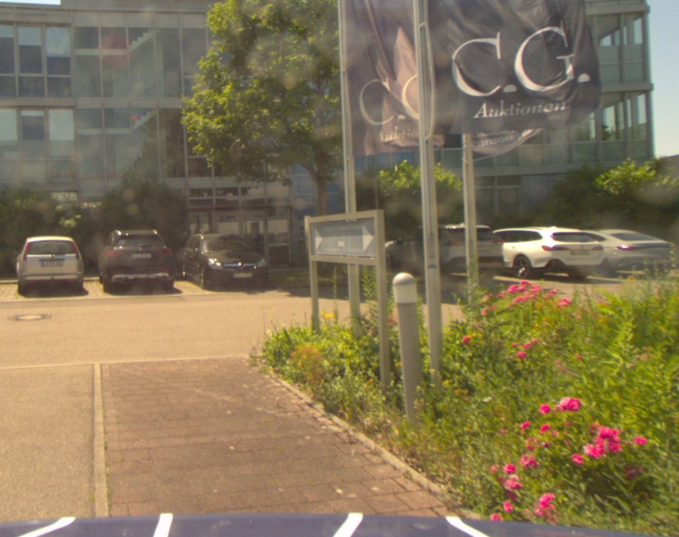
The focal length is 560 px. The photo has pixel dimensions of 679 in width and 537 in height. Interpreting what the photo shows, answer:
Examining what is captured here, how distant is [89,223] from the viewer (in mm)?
18364

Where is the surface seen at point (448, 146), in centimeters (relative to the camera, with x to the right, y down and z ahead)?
(80, -101, 507)

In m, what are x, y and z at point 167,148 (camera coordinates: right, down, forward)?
(-8.08, -5.60, 24.93)

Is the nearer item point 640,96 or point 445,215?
point 445,215

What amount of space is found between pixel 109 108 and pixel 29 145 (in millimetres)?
3798

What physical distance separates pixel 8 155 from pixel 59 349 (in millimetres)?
16788

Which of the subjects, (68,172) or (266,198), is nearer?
(68,172)

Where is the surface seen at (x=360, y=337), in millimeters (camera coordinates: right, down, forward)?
(106, 655, 5747)

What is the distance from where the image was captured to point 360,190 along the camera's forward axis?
2395cm

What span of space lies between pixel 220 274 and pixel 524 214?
62.6 ft

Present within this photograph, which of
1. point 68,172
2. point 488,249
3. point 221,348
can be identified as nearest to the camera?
point 221,348

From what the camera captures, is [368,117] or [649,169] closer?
[368,117]

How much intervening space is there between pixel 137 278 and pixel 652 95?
26.6 metres

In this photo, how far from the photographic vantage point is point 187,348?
8.28 meters

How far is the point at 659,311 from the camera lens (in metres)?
7.56

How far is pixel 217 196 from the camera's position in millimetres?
26575

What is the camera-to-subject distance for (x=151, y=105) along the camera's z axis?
2304 cm

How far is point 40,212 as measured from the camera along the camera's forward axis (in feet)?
57.3

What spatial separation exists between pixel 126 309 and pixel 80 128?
14.3 m

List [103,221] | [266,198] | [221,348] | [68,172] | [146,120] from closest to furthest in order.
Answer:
[221,348], [103,221], [68,172], [146,120], [266,198]

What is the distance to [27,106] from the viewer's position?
20263 millimetres

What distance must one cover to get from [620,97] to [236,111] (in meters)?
22.6

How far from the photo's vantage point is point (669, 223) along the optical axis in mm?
26509
